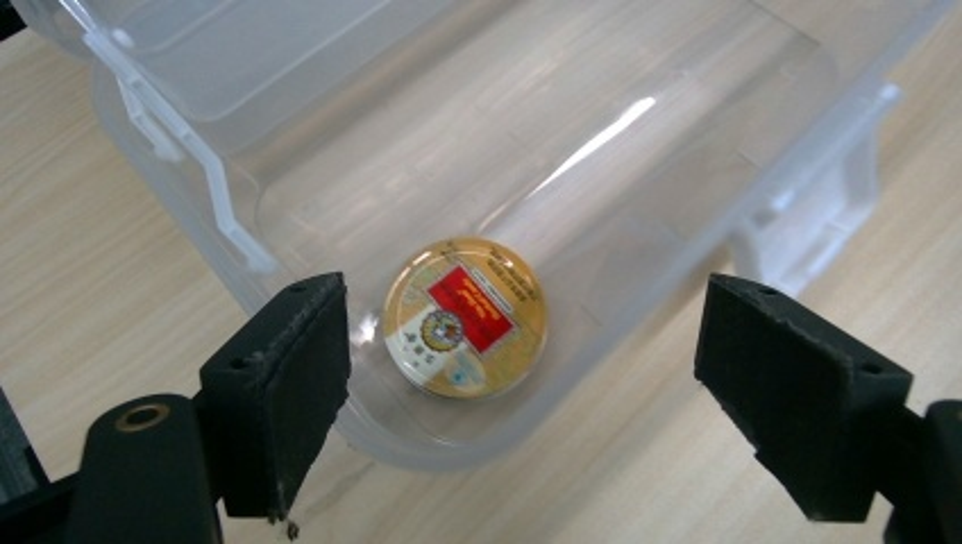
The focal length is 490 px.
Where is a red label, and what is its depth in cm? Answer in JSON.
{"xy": [466, 316], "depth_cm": 20.8}
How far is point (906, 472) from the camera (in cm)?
6.4
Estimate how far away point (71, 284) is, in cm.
24.6
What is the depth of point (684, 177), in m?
0.256
